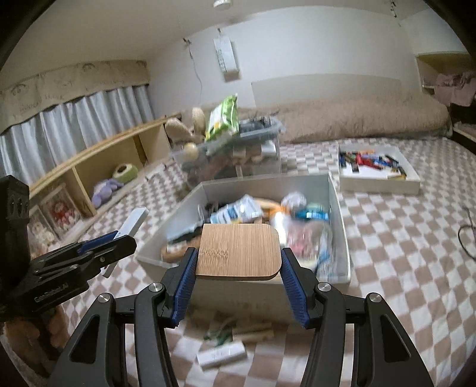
1. Estimate the camera's range to the brush. Roughly is fine.
202 millimetres.
2. Width of the bamboo board greater than 30 millimetres? True or false?
True.
3. Tell me how far into the scene the bamboo board sits, measured from the camera. Roughly is fine.
116 millimetres.
4. How far is it from the bamboo board at (238, 251) over to the brush at (253, 332)? Roughly is fine.
166 millimetres.
